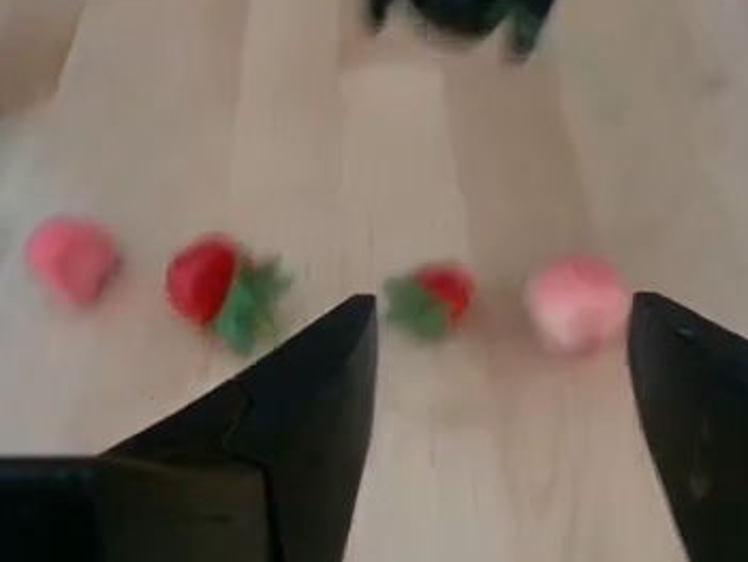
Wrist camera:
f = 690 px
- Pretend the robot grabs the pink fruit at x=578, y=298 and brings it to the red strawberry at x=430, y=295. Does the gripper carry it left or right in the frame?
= left
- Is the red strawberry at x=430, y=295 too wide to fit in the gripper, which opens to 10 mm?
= yes
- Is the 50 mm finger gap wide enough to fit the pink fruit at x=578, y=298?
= yes
